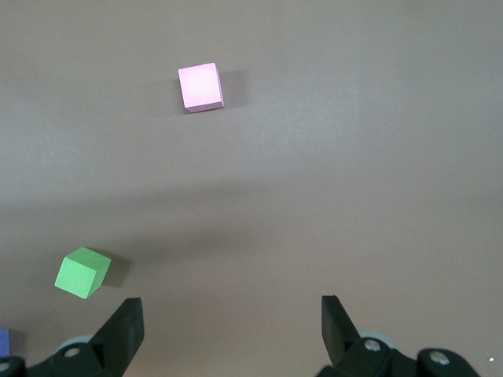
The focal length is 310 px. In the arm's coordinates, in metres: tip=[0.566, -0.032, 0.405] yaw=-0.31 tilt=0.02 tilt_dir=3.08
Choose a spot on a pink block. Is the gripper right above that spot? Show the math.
Pink block: pixel (200, 80)
Where the gripper would land: (250, 195)
Error right in the image ≈ -0.076 m
Error up in the image ≈ 0.194 m
Image right, in the arm's axes = (cos(yaw), sin(yaw)) = (cos(-0.31), sin(-0.31)) = (0.952, -0.305)
Image up, in the arm's axes = (-sin(yaw), cos(yaw)) = (0.305, 0.952)
Move = error right * image right + error up * image up = -0.076 * (0.952, -0.305) + 0.194 * (0.305, 0.952) = (-0.013, 0.208) m
New position = tip + move = (0.566, -0.032) + (-0.013, 0.208) = (0.553, 0.176) m
Distance to move = sqrt((-0.013)^2 + 0.208^2) = 0.208 m
Lined up (within 0.02 m)? 0.208 >= 0.02, so no
